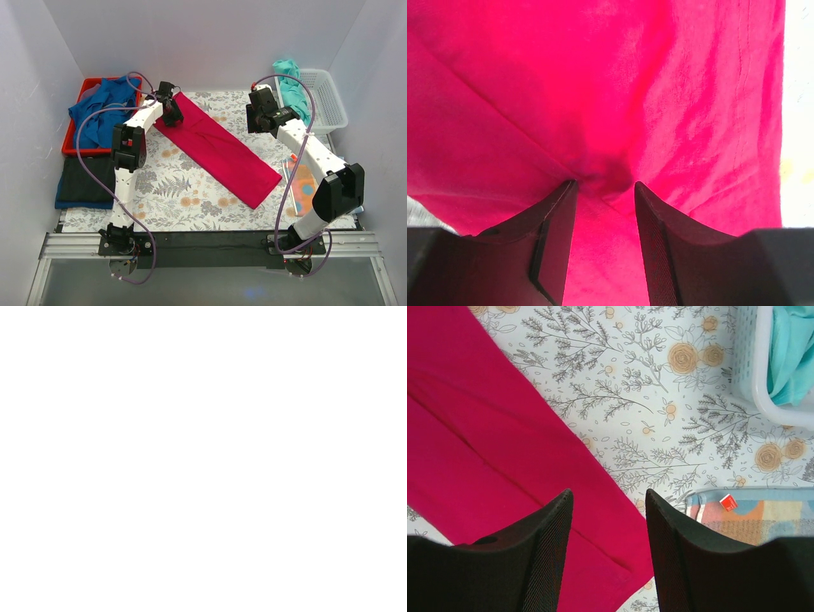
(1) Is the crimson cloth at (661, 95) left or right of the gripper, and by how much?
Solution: Right by 1.3 inches
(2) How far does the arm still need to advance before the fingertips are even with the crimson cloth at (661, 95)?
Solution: 1.3 inches
